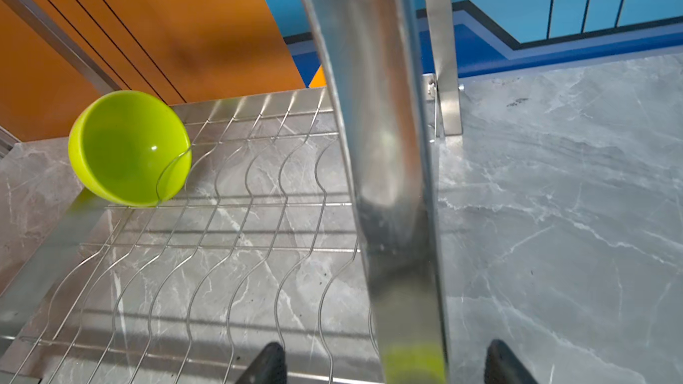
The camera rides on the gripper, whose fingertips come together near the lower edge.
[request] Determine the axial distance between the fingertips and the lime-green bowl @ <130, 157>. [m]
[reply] Roughly 0.265 m.
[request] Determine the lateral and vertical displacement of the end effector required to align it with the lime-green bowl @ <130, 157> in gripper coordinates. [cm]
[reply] Left 27.8 cm and down 6.5 cm.
